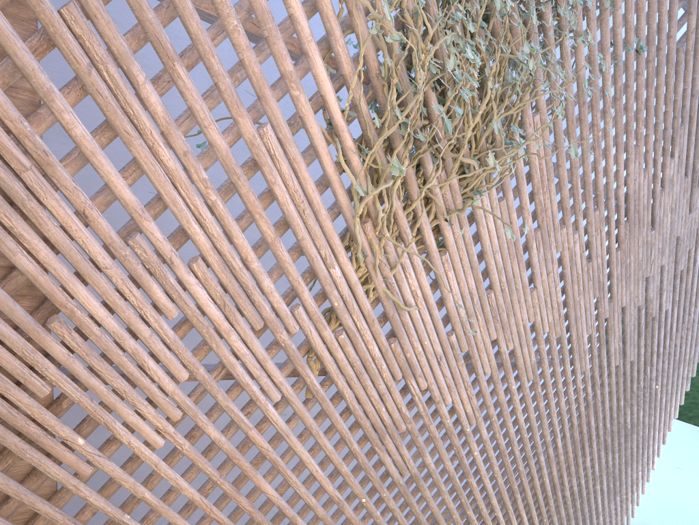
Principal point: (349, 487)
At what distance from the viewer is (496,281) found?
207 centimetres

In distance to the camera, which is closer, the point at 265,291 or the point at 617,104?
the point at 265,291

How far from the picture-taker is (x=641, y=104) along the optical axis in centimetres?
226

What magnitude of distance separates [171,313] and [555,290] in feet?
5.79

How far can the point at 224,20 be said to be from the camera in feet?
3.64

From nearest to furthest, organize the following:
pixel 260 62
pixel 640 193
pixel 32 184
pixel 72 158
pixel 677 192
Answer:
1. pixel 32 184
2. pixel 72 158
3. pixel 260 62
4. pixel 640 193
5. pixel 677 192

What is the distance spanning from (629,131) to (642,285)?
89cm

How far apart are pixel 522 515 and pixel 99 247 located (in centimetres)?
256

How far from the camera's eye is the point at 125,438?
4.32ft

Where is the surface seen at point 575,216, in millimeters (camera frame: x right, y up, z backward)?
(921, 1106, -2285)

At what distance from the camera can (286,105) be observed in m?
2.66

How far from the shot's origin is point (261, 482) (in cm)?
167

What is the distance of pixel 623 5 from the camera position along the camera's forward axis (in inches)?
144

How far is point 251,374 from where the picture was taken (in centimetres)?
151

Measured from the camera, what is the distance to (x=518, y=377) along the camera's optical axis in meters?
2.60

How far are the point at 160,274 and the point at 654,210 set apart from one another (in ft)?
8.49

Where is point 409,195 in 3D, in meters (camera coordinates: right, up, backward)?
(0.17, 0.85, -1.64)

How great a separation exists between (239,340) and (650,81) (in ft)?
6.88

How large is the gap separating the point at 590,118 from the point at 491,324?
112 inches

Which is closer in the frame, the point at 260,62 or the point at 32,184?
the point at 32,184

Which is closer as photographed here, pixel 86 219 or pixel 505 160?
pixel 86 219

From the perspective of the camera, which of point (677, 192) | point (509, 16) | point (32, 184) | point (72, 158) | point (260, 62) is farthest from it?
point (677, 192)

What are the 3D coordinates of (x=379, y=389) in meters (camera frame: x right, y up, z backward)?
(0.10, 0.33, -1.87)
